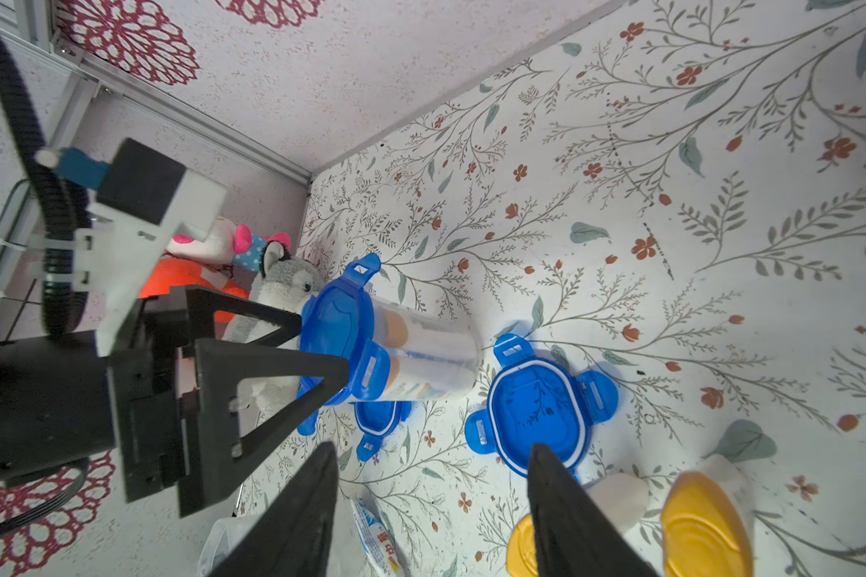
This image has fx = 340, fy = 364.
the white toothpaste tube up/down offset (gripper frame): Down 11.4 inches.
the white toothpaste tube camera depth: 13.5 inches.
the white toothpaste tube offset left or right of the jaws: Left 2.4 inches.
